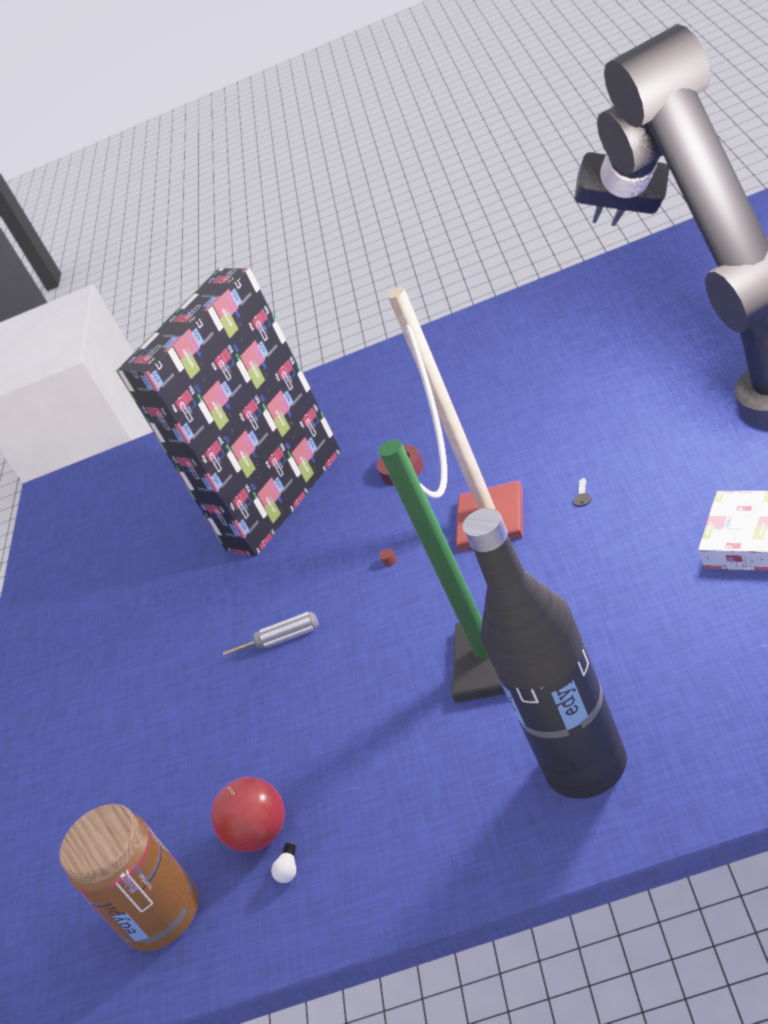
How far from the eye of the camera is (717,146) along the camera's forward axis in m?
1.240

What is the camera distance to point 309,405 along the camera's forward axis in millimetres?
1568

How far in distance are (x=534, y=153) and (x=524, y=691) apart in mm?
3009

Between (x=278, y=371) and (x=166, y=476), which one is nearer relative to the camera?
(x=278, y=371)

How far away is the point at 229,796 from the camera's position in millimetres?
1157

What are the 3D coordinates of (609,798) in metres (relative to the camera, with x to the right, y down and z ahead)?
(0.195, 0.248, 1.082)

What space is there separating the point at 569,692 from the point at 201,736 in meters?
0.475

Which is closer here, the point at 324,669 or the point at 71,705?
the point at 324,669

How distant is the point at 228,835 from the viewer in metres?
1.147

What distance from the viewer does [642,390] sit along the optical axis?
149.1cm

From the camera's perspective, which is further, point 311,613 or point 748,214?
point 311,613

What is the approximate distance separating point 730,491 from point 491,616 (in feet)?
1.325

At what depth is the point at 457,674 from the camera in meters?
1.235

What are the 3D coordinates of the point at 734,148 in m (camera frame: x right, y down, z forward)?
(0.932, -0.967, 3.325)

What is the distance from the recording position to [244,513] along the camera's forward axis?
4.919 ft

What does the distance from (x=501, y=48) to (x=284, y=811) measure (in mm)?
3850

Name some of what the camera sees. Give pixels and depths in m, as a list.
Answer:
- jar (129, 877): 1.075 m
- key (582, 496): 1.384 m

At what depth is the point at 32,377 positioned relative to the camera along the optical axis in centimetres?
217.3
